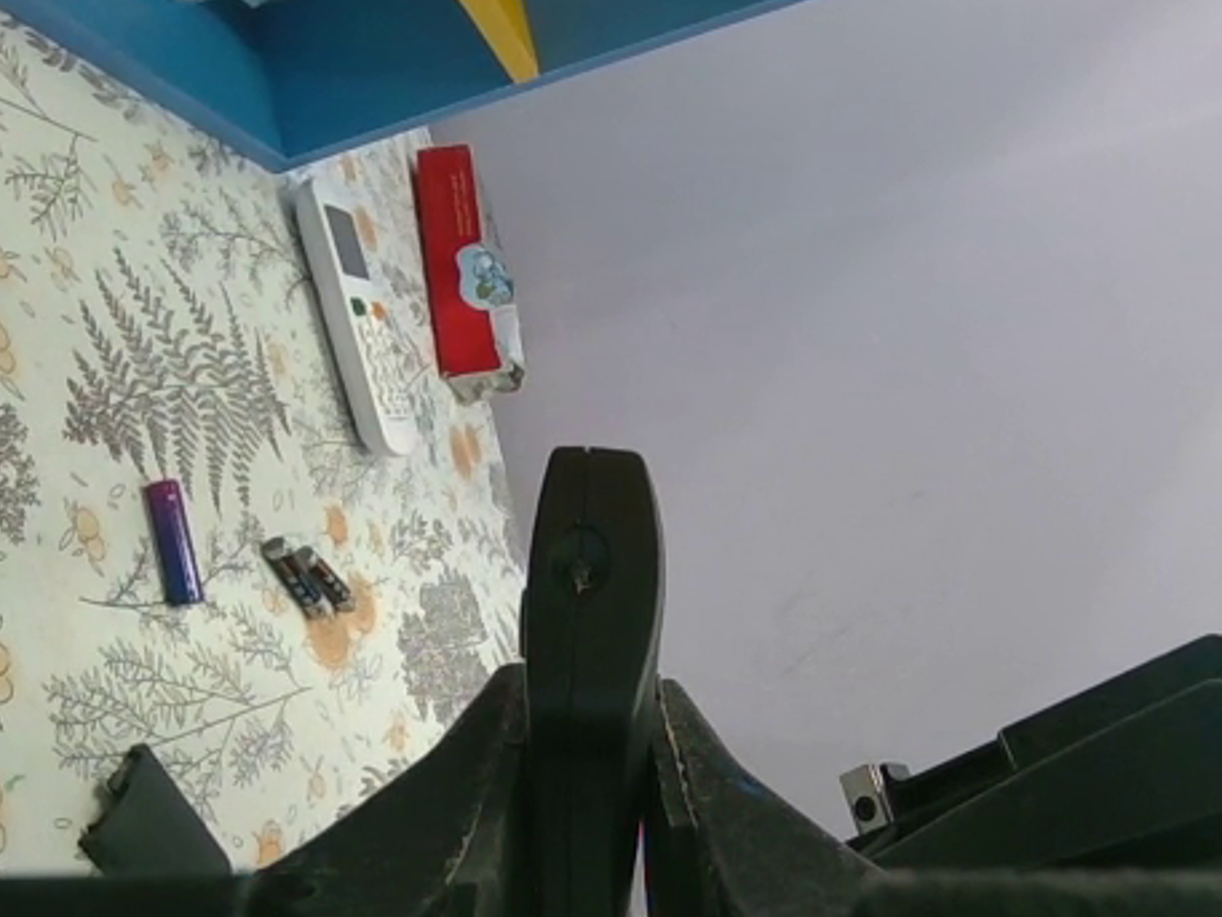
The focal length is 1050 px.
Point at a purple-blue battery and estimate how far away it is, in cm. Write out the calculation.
Location: (169, 519)
Edge pixels: (160, 481), (186, 601)
Apparent span = √((186 − 160)² + (601 − 481)²) = 123 px
Real span ≈ 4.2 cm
Distance = focal length × real span / apparent span = 1050 × 4.2 / 123 = 35.9 cm
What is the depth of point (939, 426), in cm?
81.6
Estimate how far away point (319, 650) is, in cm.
44.8
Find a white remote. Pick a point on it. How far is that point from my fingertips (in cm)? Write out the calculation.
Where the fingertips would meet: at (592, 695), depth ≈ 14.9 cm
White remote: at (383, 370), depth ≈ 56.7 cm
Forward = object depth − fingertip depth = 56.7 − 14.9 = 41.8 cm
Right of the fingertips ≈ -11.7 cm
Down from the fingertips ≈ -12.5 cm
Distance = √(forward² + right² + down²) = √(41.8² + (-11.7)² + (-12.5)²) = 45.2 cm
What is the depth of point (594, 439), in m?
0.88
